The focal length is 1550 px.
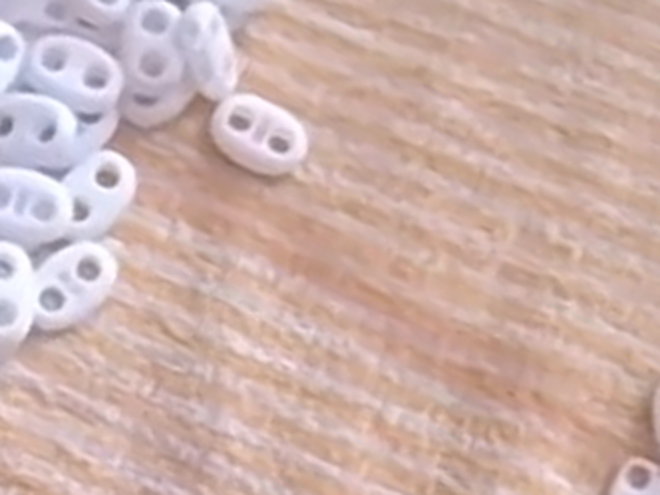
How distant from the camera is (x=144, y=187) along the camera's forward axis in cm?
34.5

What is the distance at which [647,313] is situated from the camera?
1.172ft

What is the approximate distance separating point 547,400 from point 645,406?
23mm

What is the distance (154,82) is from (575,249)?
101 mm

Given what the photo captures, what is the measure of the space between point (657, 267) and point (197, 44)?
4.53 inches

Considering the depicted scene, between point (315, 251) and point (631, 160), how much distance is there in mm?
76

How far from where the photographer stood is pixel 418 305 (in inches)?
13.75

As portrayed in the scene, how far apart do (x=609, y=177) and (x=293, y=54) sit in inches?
3.03

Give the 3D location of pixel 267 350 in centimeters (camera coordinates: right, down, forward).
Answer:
(-1.4, 2.3, 34.1)

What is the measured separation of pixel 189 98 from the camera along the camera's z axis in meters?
0.348

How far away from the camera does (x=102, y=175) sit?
340 mm

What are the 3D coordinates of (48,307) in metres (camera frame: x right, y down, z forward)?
(-0.061, 0.013, 0.331)

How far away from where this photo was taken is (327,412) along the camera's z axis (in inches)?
13.40

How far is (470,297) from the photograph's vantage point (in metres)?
0.351

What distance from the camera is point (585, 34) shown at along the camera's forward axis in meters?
0.371

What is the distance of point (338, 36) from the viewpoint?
362 mm

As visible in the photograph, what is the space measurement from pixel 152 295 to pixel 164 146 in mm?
35

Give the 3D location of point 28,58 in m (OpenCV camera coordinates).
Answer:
(-0.066, -0.042, 0.336)
